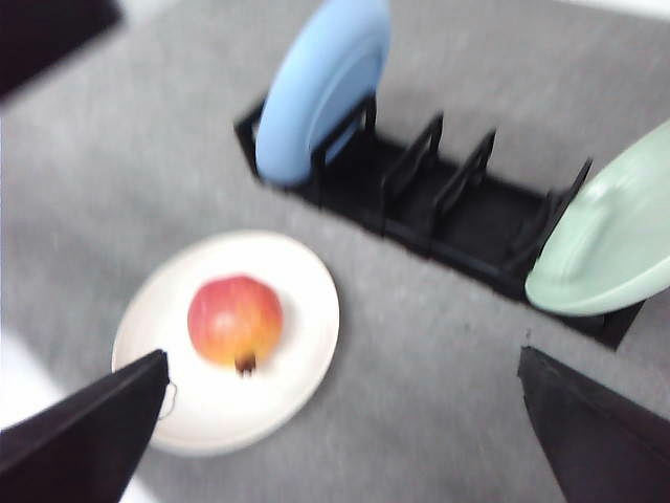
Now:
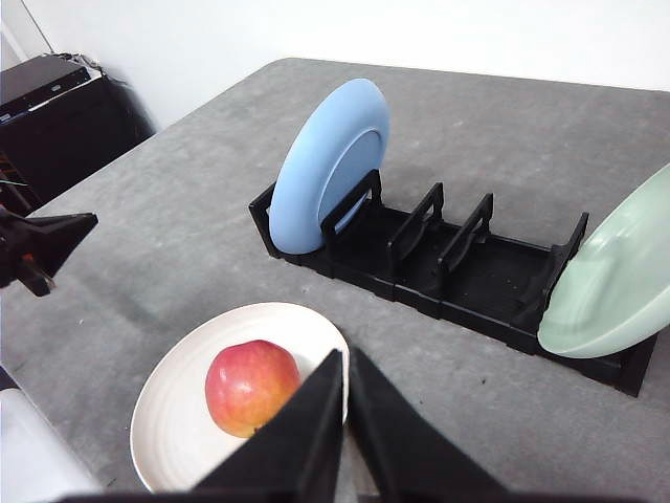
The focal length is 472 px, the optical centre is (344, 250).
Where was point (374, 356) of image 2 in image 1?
[360, 297]
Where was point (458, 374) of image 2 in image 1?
[442, 317]
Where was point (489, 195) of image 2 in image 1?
[490, 135]
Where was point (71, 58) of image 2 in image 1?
out of view
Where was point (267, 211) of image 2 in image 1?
[253, 131]
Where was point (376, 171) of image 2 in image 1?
[372, 93]
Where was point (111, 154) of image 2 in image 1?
[78, 45]
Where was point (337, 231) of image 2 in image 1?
[328, 162]
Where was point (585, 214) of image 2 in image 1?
[588, 162]
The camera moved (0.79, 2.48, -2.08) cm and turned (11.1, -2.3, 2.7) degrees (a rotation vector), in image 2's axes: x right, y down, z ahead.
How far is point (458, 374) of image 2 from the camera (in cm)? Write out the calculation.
In image 1: (442, 317)
Lens distortion: small
With the camera's turn undone = (442, 317) rotated by (-11.1, 2.3, -2.7) degrees = (473, 410)
Disparity in y = 410 - 374 = 36 px
Pixels from centre = 410 - 250 = 160 px
Depth = (focal length * move down - pixels from centre * move ahead) / disparity = (472 * 2.48 - 160 * (-2.08)) / 36 = (1170.56 - (-332.8)) / 36 = 1503.36 / 36 = 41.8 cm
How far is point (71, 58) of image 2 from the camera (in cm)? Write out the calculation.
In image 1: out of view, so can't triangulate
Depth by eye ~ 168.2 cm
